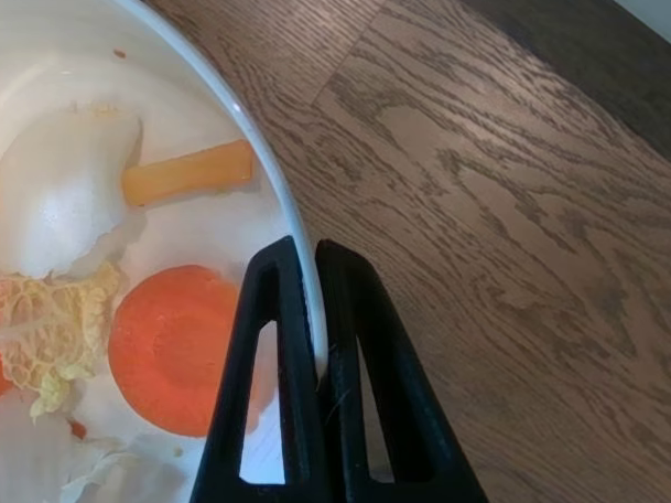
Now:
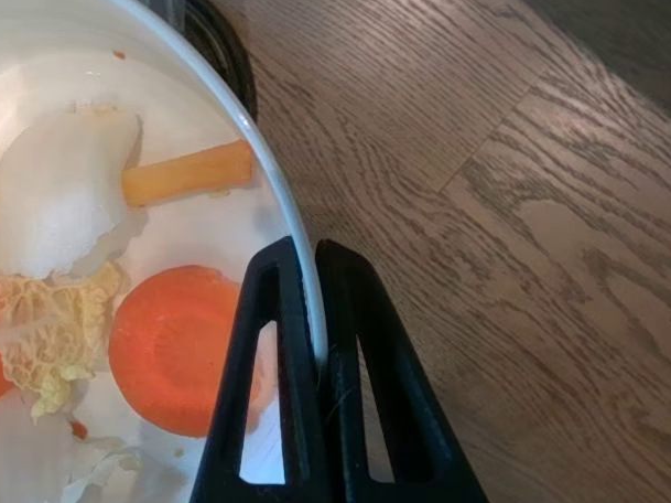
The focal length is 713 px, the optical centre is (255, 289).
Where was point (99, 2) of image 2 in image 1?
on the gripper
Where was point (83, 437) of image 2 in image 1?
moved
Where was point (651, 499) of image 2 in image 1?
[512, 369]
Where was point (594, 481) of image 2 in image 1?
[463, 357]
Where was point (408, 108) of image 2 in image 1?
[280, 32]
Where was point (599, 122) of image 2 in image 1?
[441, 36]
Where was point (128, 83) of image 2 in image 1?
moved
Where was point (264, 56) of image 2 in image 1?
out of view
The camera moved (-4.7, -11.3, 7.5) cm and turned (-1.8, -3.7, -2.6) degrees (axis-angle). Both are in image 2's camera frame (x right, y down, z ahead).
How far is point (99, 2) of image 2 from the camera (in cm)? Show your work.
Match in image 1: it moves with the camera, so can't triangulate
Estimated depth ~ 10.5 cm
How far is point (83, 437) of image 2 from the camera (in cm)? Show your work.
Match in image 1: it moved, so can't triangulate
Estimated depth ~ 15.5 cm
